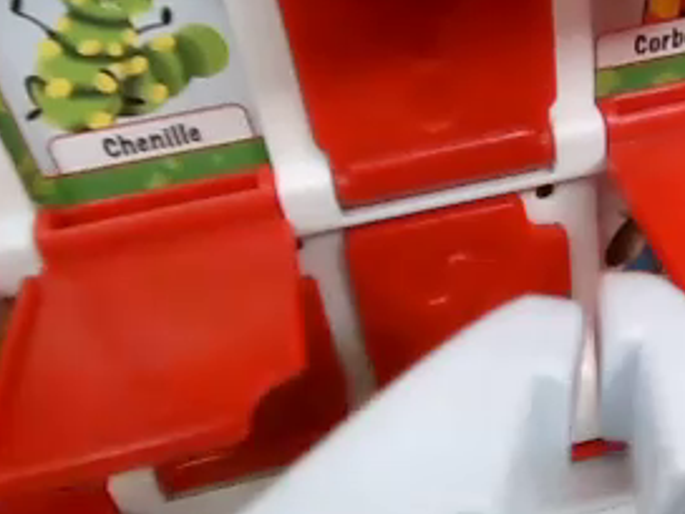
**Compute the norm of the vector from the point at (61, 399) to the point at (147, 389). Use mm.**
Approximately 7 millimetres

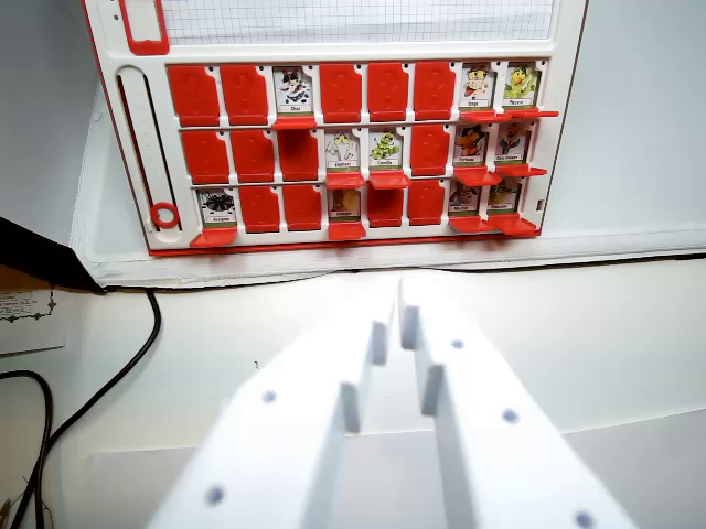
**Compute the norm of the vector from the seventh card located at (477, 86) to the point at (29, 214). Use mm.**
Approximately 308 millimetres

